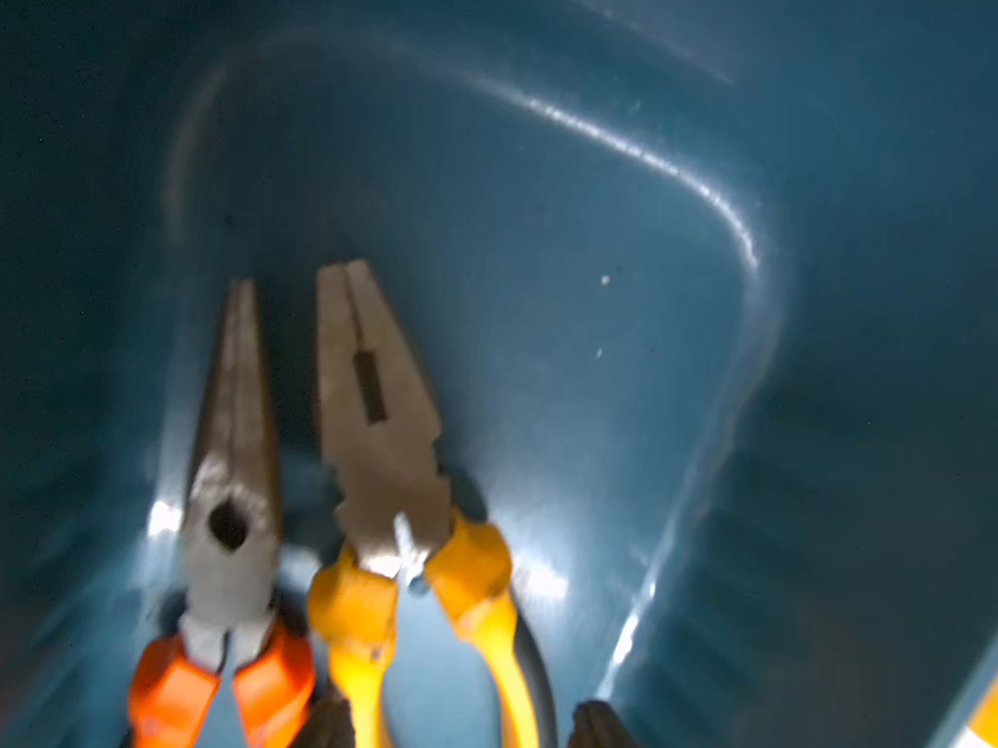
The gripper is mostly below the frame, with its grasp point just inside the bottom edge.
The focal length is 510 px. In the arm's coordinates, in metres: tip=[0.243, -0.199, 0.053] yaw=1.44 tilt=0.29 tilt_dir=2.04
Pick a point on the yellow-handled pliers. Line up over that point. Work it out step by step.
Yellow-handled pliers: pixel (408, 536)
Where the gripper would land: (427, 595)
Error right in the picture: about -0.006 m
Error up in the picture: about 0.024 m
Picture right, in the arm's axes = (cos(yaw), sin(yaw)) = (cos(1.44), sin(1.44)) = (0.130, 0.991)
Picture up, in the arm's axes = (-sin(yaw), cos(yaw)) = (-0.991, 0.130)
Move = error right * picture right + error up * picture up = -0.006 * (0.130, 0.991) + 0.024 * (-0.991, 0.130) = (-0.025, -0.003) m
Target = tip + move = (0.243, -0.199) + (-0.025, -0.003) = (0.218, -0.202) m
Distance to move = sqrt((-0.025)^2 + (-0.003)^2) = 0.025 m
Lined up before moving (within 0.02 m)? 0.025 >= 0.02, so no
